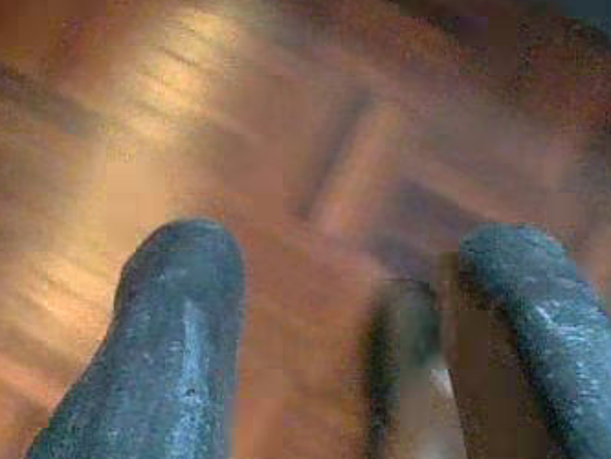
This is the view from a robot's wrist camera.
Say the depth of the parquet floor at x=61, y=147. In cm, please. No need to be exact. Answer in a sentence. Measured from the camera, the parquet floor at x=61, y=147 is 63cm away.
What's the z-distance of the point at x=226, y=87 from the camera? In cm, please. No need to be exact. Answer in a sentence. The point at x=226, y=87 has a depth from the camera of 64cm.
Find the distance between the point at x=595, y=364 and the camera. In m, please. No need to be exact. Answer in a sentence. The point at x=595, y=364 is at a depth of 0.07m.
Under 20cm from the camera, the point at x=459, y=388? yes
